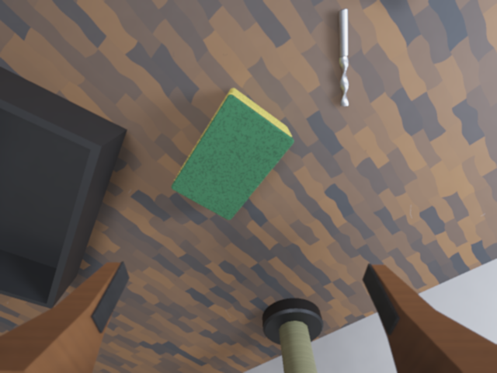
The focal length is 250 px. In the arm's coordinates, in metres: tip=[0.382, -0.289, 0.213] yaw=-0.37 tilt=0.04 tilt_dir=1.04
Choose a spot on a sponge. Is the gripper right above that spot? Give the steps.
Sponge: at (232, 155)
Where the gripper would land: (246, 166)
Error right in the image ≈ -0.012 m
Error up in the image ≈ 0.009 m
Image right, in the arm's axes = (cos(yaw), sin(yaw)) = (cos(-0.37), sin(-0.37)) = (0.932, -0.362)
Image up, in the arm's axes = (-sin(yaw), cos(yaw)) = (0.362, 0.932)
Move = error right · image right + error up · image up = -0.012 · (0.932, -0.362) + 0.009 · (0.362, 0.932) = (-0.008, 0.013) m
Goal = tip + move = (0.382, -0.289) + (-0.008, 0.013) = (0.374, -0.276) m
Length of the move = √((-0.008)² + 0.013²) = 0.015 m
Lined up (within 0.02 m)? 0.015 < 0.02, so yes
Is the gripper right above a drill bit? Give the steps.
Drill bit: at (343, 53)
Where the gripper would land: (246, 166)
Error right in the image ≈ 0.079 m
Error up in the image ≈ 0.086 m
Image right, in the arm's axes = (cos(yaw), sin(yaw)) = (cos(-0.37), sin(-0.37)) = (0.932, -0.362)
Image up, in the arm's axes = (-sin(yaw), cos(yaw)) = (0.362, 0.932)
Move = error right · image right + error up · image up = 0.079 · (0.932, -0.362) + 0.086 · (0.362, 0.932) = (0.105, 0.052) m
Goal = tip + move = (0.382, -0.289) + (0.105, 0.052) = (0.487, -0.237) m
Length of the move = √(0.105² + 0.052²) = 0.117 m
Lined up (within 0.02 m)? 0.117 ≥ 0.02, so no
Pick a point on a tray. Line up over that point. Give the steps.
Tray: at (48, 186)
Where the gripper would land: (246, 166)
Error right in the image ≈ -0.213 m
Error up in the image ≈ -0.044 m
Image right, in the arm's axes = (cos(yaw), sin(yaw)) = (cos(-0.37), sin(-0.37)) = (0.932, -0.362)
Image up, in the arm's axes = (-sin(yaw), cos(yaw)) = (0.362, 0.932)
Move = error right · image right + error up · image up = -0.213 · (0.932, -0.362) + (-0.044) · (0.362, 0.932) = (-0.214, 0.036) m
Goal = tip + move = (0.382, -0.289) + (-0.214, 0.036) = (0.168, -0.253) m
Length of the move = √((-0.214)² + 0.036²) = 0.217 m
Already lined up (within 0.02 m)? 0.217 ≥ 0.02, so no
